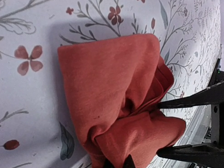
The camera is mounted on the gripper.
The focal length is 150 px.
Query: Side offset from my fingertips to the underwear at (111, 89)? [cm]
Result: 0.4 to the left
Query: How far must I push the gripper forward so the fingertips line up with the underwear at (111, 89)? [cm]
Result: 1.0
